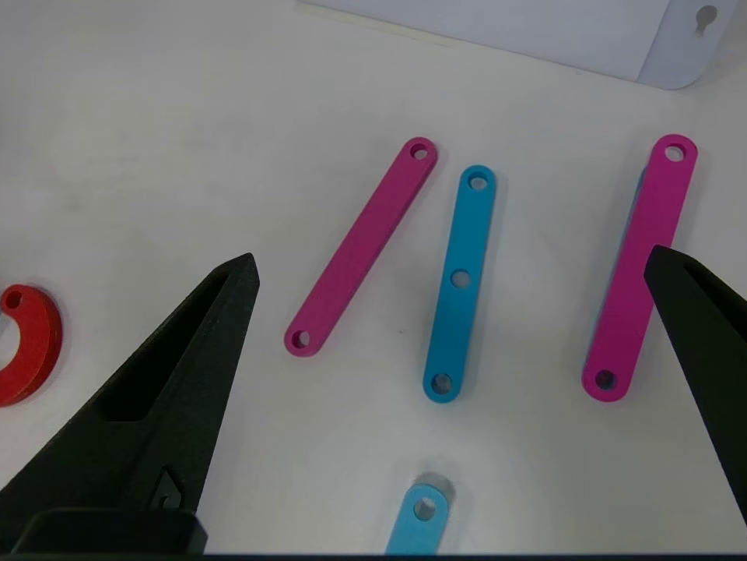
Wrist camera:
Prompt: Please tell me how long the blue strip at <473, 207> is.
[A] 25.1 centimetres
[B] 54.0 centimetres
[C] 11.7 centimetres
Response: C

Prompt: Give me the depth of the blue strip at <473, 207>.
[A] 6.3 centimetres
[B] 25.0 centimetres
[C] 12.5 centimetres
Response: B

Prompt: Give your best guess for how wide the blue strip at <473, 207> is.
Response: 1.8 centimetres.

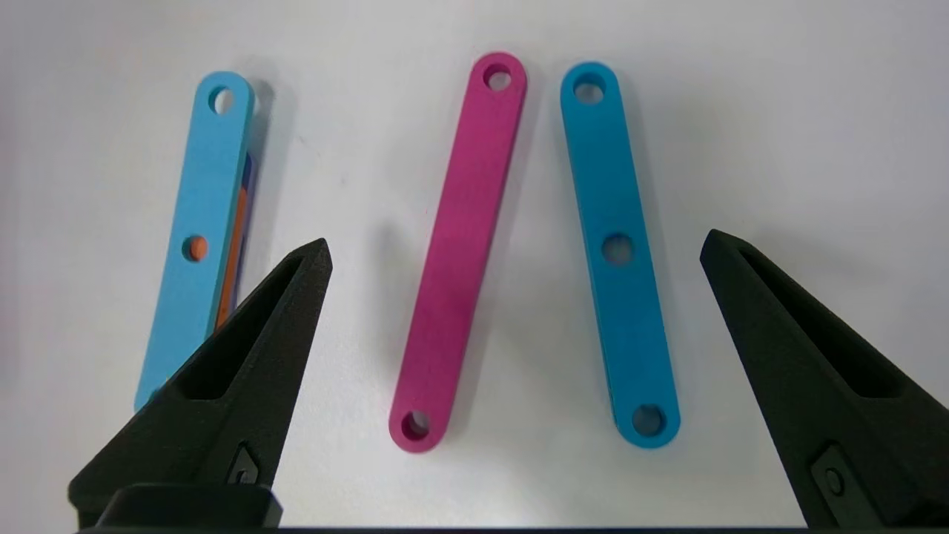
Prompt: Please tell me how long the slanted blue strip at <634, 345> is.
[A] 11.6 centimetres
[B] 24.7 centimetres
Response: A

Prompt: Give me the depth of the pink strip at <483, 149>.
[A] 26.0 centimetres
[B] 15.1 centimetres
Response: B

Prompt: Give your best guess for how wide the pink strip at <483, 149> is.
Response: 1.8 centimetres.

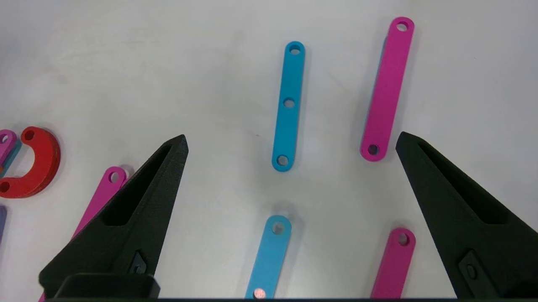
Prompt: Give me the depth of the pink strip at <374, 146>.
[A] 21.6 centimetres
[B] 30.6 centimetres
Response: A

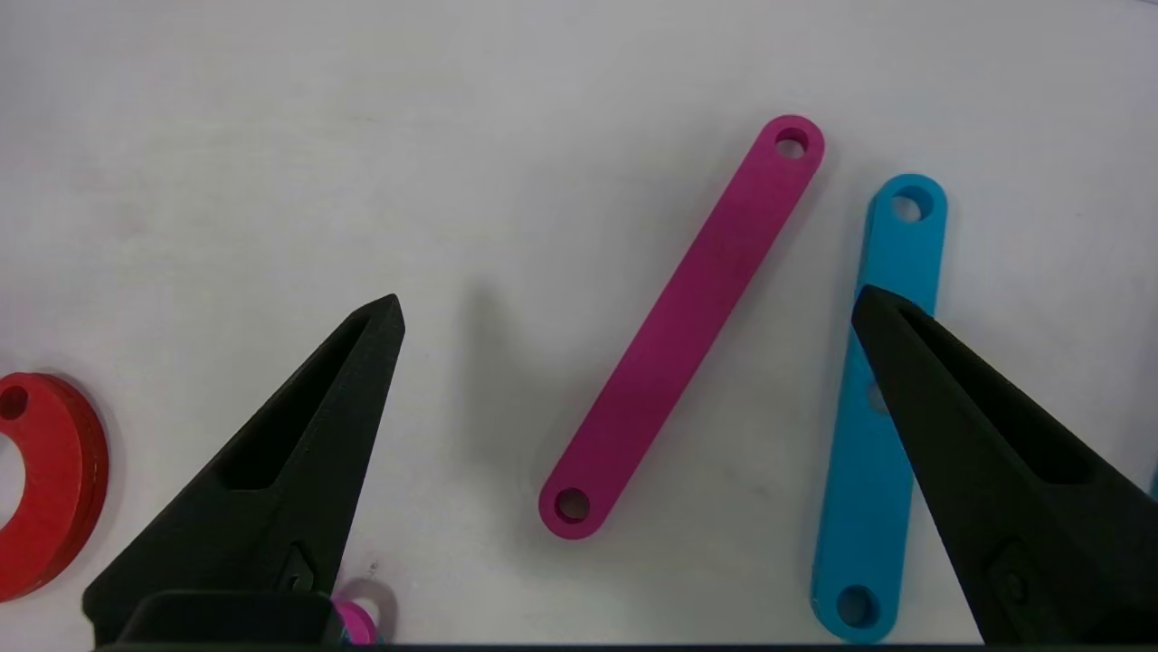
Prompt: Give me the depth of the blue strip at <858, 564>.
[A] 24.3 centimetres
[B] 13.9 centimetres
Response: B

